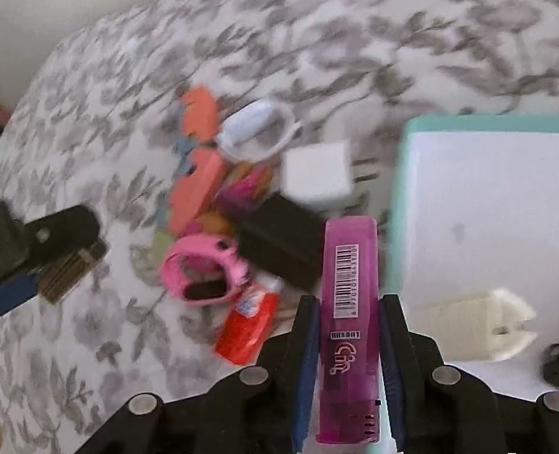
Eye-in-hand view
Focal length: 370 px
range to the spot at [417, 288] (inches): 7.7
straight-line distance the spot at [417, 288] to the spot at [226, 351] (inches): 4.7
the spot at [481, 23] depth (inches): 9.6
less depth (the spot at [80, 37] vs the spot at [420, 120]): spot at [420, 120]
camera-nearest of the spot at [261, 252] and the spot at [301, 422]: spot at [301, 422]
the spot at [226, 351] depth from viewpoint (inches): 8.4
